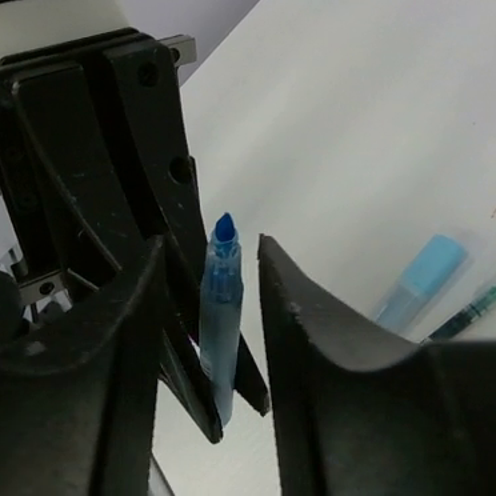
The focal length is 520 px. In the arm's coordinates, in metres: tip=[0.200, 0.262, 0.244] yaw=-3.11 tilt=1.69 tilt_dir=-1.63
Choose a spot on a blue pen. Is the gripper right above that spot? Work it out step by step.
Blue pen: at (223, 359)
Spot straight below the gripper: (461, 484)
Gap right in the picture ≈ -0.013 m
Gap up in the picture ≈ -0.020 m, ignoring height (the point only appears above the landing spot because of the viewpoint)
Picture right, in the arm's axes = (cos(yaw), sin(yaw)) = (cos(-3.11), sin(-3.11)) = (-1.000, -0.032)
Picture up, in the arm's axes = (-sin(yaw), cos(yaw)) = (0.032, -1.000)
Move = gap right × picture right + gap up × picture up = -0.013 × (-1.000, -0.032) + (-0.020) × (0.032, -1.000) = (0.012, 0.020) m
Target = tip + move = (0.200, 0.262) + (0.012, 0.020) = (0.212, 0.282) m
Length of the move = √(0.012² + 0.020²) = 0.023 m
Lined up (within 0.02 m)? 0.023 ≥ 0.02, so no
